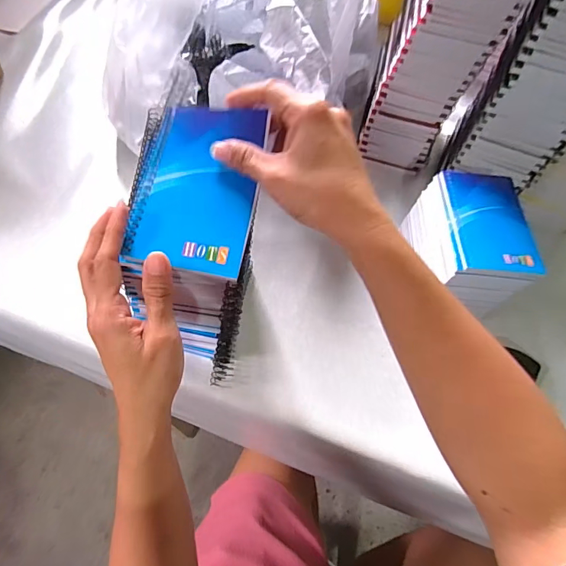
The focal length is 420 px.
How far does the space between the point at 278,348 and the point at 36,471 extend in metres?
0.916

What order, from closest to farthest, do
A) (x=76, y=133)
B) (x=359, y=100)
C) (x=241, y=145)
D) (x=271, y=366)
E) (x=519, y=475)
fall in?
(x=519, y=475) → (x=241, y=145) → (x=271, y=366) → (x=76, y=133) → (x=359, y=100)

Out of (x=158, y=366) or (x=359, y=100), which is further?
(x=359, y=100)

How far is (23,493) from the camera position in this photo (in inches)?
37.48

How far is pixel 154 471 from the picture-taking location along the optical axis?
0.269m

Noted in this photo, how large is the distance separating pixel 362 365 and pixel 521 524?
0.735ft

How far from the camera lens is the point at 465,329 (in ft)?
0.844

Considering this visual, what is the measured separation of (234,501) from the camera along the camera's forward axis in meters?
0.522

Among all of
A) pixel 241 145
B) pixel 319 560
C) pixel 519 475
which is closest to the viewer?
pixel 519 475

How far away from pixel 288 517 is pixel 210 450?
0.597 m

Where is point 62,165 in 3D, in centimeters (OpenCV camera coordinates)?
(-29.0, -15.3, 54.1)

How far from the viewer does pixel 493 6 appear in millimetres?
470

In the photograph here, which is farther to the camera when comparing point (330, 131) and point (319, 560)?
point (319, 560)

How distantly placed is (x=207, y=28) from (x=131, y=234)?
396 mm

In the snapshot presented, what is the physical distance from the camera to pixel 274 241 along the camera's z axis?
1.728 feet

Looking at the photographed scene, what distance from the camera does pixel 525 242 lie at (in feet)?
1.525

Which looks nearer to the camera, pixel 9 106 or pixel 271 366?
pixel 271 366

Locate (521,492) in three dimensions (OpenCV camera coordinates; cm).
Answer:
(13.1, 11.7, 24.4)

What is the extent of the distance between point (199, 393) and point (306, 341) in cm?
12.9

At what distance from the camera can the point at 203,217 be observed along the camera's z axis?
0.295 metres

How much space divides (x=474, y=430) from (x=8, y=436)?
1.143m

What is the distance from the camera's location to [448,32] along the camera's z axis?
490mm

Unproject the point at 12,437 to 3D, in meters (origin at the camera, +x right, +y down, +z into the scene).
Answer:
(-0.702, 0.401, 0.991)
